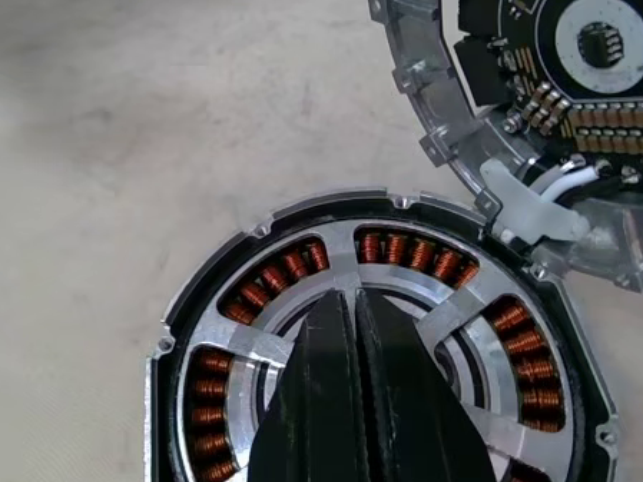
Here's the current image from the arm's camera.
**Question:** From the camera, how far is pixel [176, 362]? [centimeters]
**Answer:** 10.8 centimeters

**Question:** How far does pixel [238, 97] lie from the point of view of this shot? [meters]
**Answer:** 0.182 meters

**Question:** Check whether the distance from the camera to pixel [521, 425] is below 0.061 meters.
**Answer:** no

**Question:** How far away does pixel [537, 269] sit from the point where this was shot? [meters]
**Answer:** 0.105 meters

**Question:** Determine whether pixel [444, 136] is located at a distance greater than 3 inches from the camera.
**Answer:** yes

